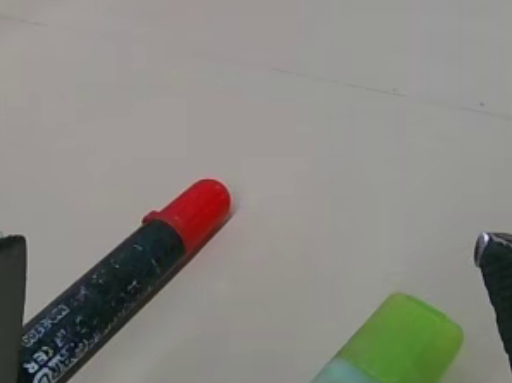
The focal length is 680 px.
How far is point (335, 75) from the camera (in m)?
0.33
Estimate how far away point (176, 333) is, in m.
0.21
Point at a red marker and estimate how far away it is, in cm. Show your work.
Location: (119, 285)
Opposite edges: (85, 273), (130, 318)
Size in pixels = √((130 − 85)² + (318 − 273)²) = 64 px
Real size ≈ 1.9 cm
Distance from the camera = focal length × real size ÷ size in pixels = 680 × 1.9 ÷ 64 = 20.2 cm
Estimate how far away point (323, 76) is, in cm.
32.8
